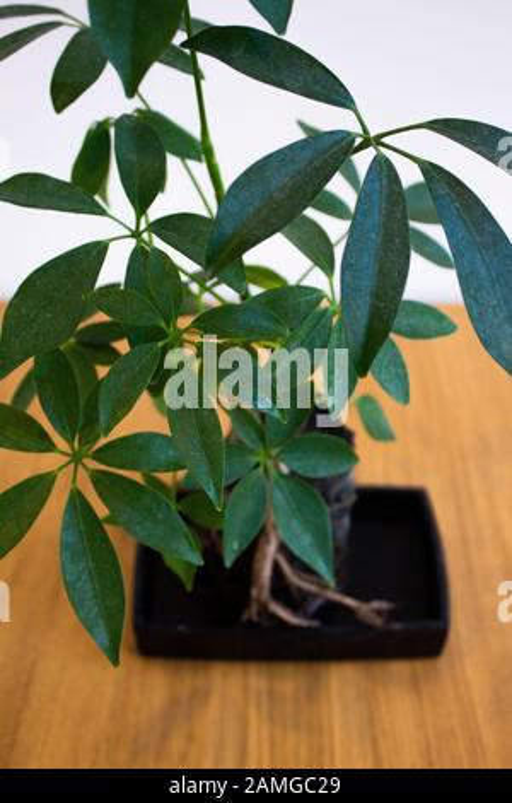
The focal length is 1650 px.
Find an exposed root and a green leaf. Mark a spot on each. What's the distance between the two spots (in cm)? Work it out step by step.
Exposed root: at (335, 597), depth ~ 104.0 cm
Green leaf: at (374, 263), depth ~ 71.4 cm
Offset in the image plane ~ 18.3 cm
Depth offset = 104.0 - 71.4 = 32.6 cm
Total distance = sqrt(offset in the image plane**2 + depth offset**2) = sqrt(18.3**2 + 32.6**2) = 37.4 cm
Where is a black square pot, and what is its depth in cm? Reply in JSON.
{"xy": [371, 576], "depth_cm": 109.1}
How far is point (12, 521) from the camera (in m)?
0.83
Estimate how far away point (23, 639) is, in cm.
106.4
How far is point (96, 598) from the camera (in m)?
0.82
